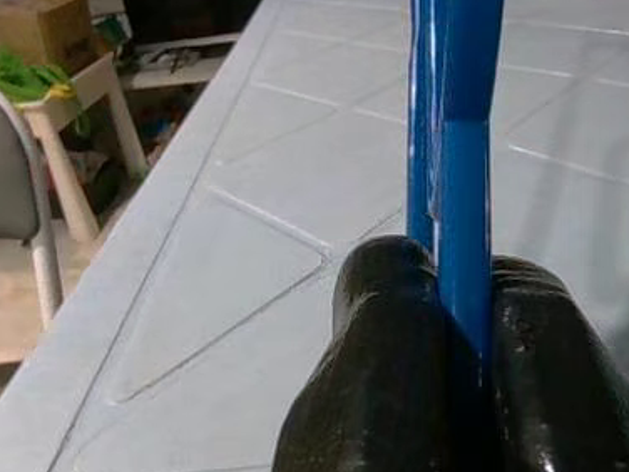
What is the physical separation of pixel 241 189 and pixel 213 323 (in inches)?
4.14

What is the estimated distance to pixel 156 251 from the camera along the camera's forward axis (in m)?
0.282

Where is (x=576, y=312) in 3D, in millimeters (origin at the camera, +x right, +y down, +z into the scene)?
(28, 8, 69)

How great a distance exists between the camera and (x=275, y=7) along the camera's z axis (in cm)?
74.8

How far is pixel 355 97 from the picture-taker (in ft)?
1.372

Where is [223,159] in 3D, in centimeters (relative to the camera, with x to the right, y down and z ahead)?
(-4.6, -3.9, 35.9)

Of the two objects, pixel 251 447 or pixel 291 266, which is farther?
pixel 291 266

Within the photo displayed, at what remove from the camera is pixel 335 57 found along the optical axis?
516mm

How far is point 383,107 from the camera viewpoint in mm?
394

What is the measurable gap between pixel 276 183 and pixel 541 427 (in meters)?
0.267

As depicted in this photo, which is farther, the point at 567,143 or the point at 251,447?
the point at 567,143

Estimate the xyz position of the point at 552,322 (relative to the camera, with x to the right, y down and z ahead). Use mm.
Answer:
(24, 9, 67)

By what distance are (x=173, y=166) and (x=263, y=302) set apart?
0.154m

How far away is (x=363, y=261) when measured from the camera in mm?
88

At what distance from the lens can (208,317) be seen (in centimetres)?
23.1

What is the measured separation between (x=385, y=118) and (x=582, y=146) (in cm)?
11.7

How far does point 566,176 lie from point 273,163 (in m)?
0.143

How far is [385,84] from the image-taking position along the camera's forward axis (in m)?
0.434

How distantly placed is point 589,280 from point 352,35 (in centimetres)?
40.7

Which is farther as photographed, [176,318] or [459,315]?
[176,318]

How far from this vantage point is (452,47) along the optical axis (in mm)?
76

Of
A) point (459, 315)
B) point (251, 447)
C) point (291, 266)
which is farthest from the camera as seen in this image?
point (291, 266)

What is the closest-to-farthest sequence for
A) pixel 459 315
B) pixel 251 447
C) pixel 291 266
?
1. pixel 459 315
2. pixel 251 447
3. pixel 291 266
